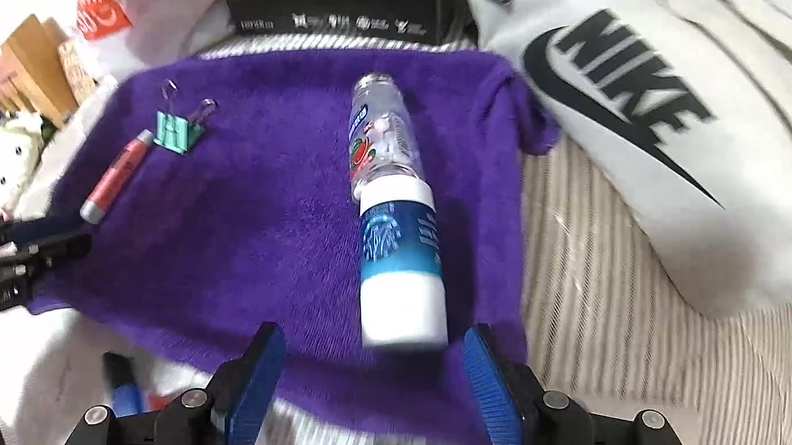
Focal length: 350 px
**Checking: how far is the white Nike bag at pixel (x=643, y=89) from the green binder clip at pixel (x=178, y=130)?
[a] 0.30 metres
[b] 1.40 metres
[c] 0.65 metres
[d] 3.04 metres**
a

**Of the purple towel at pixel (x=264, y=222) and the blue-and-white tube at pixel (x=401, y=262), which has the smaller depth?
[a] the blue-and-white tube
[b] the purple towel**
a

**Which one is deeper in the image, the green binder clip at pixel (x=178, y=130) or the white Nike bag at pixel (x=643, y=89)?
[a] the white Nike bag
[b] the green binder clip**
b

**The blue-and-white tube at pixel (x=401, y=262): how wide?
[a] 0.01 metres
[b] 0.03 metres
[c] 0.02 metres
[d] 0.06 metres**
b

